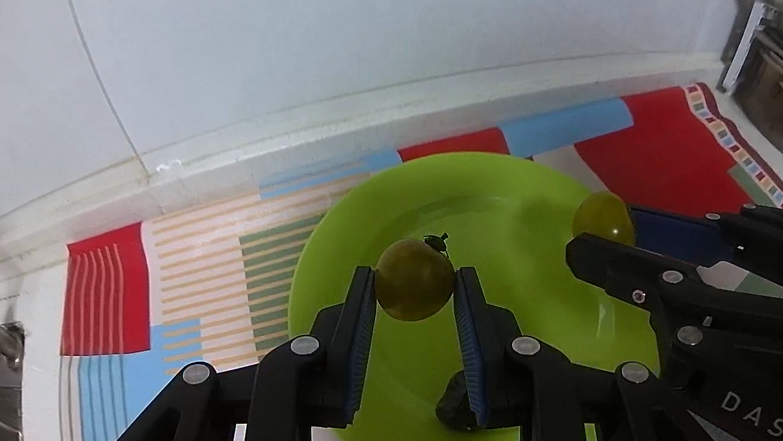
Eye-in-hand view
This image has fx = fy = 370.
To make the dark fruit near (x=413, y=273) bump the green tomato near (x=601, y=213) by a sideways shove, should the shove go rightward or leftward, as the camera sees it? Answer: Rightward.
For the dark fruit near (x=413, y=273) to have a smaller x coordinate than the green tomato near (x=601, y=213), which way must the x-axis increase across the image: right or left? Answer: Right.
